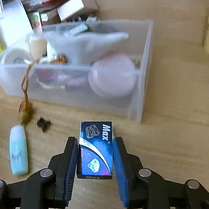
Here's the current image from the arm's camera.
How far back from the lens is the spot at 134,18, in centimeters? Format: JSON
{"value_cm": 36}

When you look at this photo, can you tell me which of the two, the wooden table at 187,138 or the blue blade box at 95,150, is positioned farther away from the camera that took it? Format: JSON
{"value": "wooden table"}

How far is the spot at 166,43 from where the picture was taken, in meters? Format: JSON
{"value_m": 0.34}

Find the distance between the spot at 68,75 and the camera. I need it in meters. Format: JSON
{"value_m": 0.18}

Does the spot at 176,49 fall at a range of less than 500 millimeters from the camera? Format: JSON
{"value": true}

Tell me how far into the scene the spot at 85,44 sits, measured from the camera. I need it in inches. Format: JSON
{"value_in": 7}

